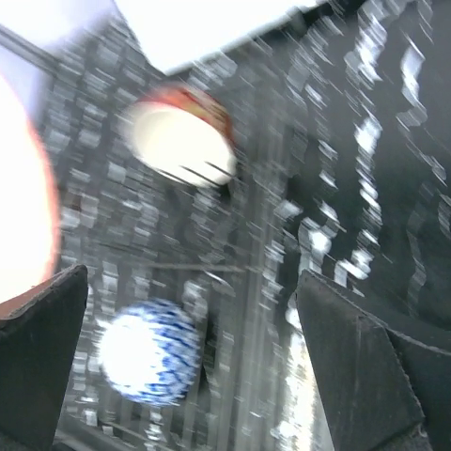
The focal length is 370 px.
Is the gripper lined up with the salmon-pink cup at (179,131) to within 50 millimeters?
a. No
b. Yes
a
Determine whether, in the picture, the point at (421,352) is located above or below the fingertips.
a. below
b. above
a
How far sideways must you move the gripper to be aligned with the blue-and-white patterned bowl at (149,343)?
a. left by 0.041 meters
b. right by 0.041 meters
a
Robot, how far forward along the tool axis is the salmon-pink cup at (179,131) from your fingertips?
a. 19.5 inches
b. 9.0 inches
b
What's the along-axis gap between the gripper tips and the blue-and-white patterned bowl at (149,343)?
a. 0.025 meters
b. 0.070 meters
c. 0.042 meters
b
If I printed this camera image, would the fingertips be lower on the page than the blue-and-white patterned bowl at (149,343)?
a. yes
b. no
b
